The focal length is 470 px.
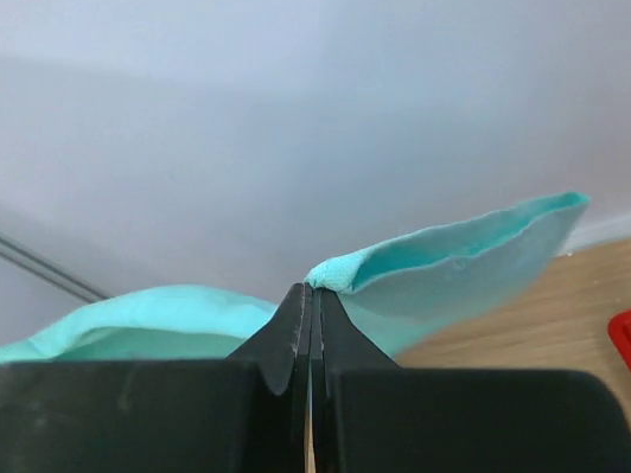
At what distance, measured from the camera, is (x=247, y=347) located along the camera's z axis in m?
0.092

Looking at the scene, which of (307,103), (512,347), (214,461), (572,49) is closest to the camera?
(214,461)

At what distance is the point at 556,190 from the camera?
1.990 feet

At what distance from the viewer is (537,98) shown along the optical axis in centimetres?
50.5

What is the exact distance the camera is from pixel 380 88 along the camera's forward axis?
51.4cm

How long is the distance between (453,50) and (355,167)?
193mm

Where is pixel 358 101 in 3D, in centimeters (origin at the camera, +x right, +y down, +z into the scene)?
(5.0, -15.4, 53.0)

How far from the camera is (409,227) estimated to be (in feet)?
2.269

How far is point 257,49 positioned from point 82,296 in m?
0.657

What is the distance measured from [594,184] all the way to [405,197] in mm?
243

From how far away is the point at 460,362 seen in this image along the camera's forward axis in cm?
66.1

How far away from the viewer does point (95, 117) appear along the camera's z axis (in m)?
0.585

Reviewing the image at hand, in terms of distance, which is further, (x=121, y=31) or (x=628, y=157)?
(x=628, y=157)

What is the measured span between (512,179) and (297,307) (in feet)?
1.815

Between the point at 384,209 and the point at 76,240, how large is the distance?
531 mm

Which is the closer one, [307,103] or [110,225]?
[307,103]

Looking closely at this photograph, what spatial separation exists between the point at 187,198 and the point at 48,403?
2.234ft

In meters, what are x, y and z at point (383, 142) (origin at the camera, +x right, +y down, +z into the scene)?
(0.084, -0.116, 0.574)

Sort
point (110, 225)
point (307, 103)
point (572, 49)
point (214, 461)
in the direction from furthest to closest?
1. point (110, 225)
2. point (307, 103)
3. point (572, 49)
4. point (214, 461)

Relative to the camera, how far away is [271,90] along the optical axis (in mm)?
530

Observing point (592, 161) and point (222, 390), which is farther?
point (592, 161)

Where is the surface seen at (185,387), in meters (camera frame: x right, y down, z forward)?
(-0.009, 0.011, 0.034)

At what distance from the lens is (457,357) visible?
2.192 ft
